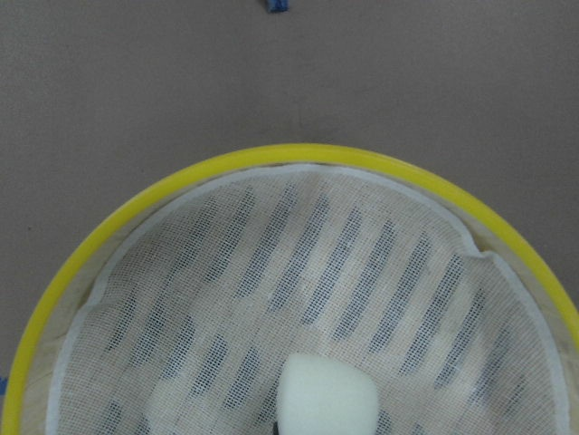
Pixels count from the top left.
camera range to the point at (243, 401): 187 mm
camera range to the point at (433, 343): 182 mm
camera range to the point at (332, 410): 143 mm
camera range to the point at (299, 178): 175 mm
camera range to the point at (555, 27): 205 mm
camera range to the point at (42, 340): 161 mm
